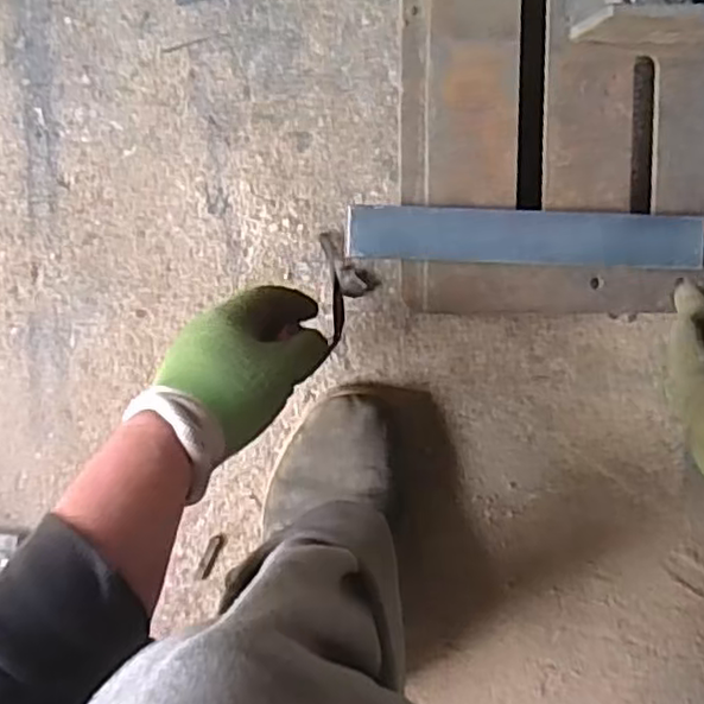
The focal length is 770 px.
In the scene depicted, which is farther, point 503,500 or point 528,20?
point 503,500

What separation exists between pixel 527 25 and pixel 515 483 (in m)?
0.365

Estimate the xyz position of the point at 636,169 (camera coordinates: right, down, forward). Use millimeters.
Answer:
(215, -138, 564)

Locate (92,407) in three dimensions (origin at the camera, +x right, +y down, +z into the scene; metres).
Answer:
(-0.213, 0.045, 0.639)

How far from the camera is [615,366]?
0.641m

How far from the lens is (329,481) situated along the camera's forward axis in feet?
1.984

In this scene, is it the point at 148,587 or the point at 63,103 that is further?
the point at 63,103

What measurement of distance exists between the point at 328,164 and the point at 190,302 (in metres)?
0.159

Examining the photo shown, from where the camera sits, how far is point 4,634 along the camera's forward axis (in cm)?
36.8

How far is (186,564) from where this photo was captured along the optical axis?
0.655 m

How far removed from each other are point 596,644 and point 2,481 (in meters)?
0.511

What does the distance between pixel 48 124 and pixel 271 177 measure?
0.602 feet

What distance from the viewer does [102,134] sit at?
60.6 cm

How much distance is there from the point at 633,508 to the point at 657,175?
0.278 m

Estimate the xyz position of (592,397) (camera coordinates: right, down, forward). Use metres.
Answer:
(0.201, 0.037, 0.643)

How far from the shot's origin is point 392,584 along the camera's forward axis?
0.459 m

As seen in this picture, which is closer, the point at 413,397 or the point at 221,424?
the point at 221,424

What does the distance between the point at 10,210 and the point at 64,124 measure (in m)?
0.083

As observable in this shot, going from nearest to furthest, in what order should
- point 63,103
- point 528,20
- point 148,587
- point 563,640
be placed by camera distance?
point 148,587 < point 528,20 < point 63,103 < point 563,640

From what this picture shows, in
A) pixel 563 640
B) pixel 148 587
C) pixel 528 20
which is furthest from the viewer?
pixel 563 640

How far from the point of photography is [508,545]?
2.145ft

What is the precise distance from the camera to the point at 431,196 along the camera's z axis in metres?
0.560

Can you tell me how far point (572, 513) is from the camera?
0.656 metres
